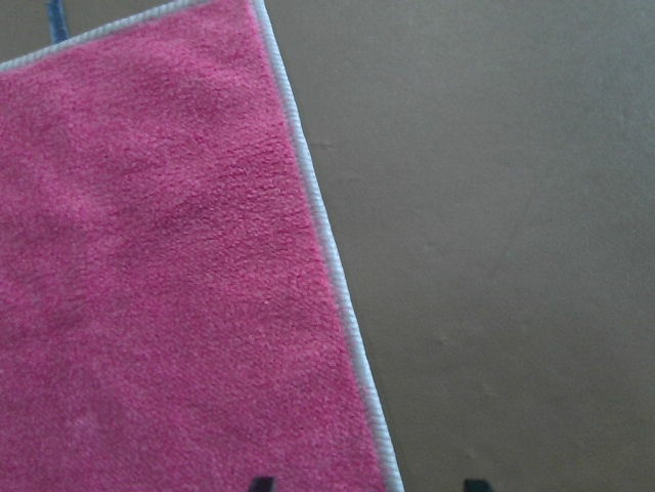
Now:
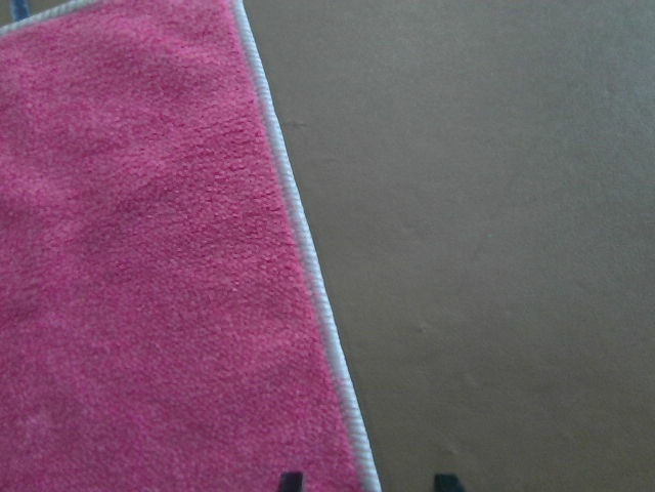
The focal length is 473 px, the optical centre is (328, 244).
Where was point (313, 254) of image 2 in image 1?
[340, 270]
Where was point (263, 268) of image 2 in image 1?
[293, 282]
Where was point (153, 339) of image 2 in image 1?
[190, 348]
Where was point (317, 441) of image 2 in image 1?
[345, 444]
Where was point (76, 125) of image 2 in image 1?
[115, 145]
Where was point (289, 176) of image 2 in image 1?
[317, 195]
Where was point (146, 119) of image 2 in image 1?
[182, 139]
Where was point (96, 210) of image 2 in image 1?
[136, 226]
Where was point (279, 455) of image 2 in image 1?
[310, 457]
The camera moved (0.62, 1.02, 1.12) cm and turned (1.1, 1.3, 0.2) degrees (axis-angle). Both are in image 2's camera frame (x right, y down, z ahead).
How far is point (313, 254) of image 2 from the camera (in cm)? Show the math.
Same point in image 1: (340, 270)
Lens distortion: small
Without the rotation = (340, 270) rotated by (-1.1, -1.3, -0.2) degrees = (329, 279)
Shift in y = 279 - 254 = 25 px
Pixels from centre = 279 - 244 = 35 px
Depth = (focal length * move down - pixels from centre * move ahead) / shift = (473 * 1.02 - 35 * 1.12) / 25 = (482.46 - 39.2) / 25 = 443.26 / 25 = 17.7 cm
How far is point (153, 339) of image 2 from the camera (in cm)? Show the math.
Same point in image 1: (190, 348)
Lens distortion: small
Without the rotation = (190, 348) rotated by (-1.1, -1.3, -0.2) degrees = (178, 359)
Shift in x = 178 - 153 = 25 px
Pixels from centre = 178 - 328 = -150 px
Depth = (focal length * move right - pixels from centre * move ahead) / shift = (473 * 0.62 - (-150) * 1.12) / 25 = (293.26 - (-168)) / 25 = 461.26 / 25 = 18.5 cm
